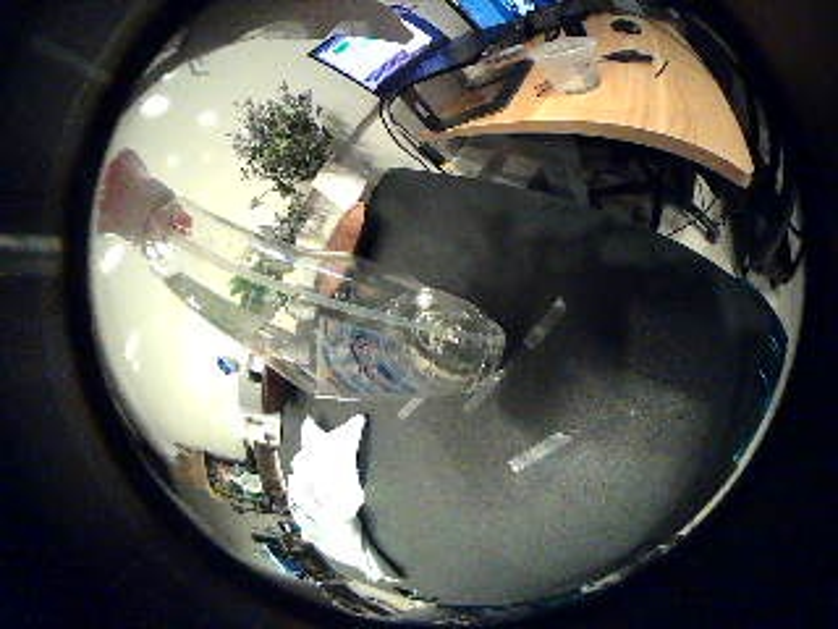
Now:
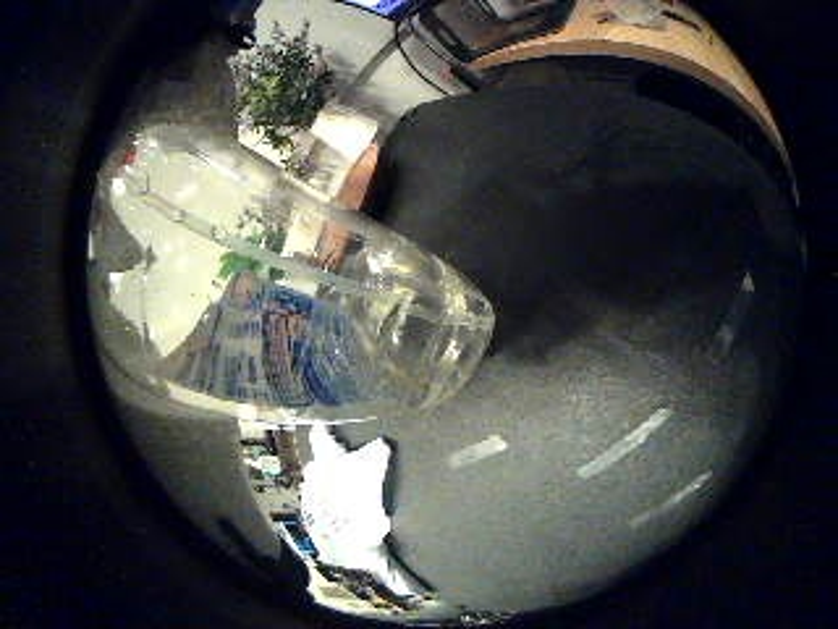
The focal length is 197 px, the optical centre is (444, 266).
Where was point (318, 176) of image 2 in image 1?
[313, 218]
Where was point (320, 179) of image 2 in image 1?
[315, 220]
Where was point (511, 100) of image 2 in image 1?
[452, 183]
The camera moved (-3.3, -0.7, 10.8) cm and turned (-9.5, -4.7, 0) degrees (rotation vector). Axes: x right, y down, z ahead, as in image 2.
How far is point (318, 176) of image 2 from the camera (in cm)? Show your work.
Same point in image 1: (313, 218)
Lens distortion: too large to triangulate
Depth ≈ 44.7 cm
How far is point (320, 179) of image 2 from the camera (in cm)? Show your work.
Same point in image 1: (315, 220)
Lens distortion: too large to triangulate
Depth ≈ 45.6 cm
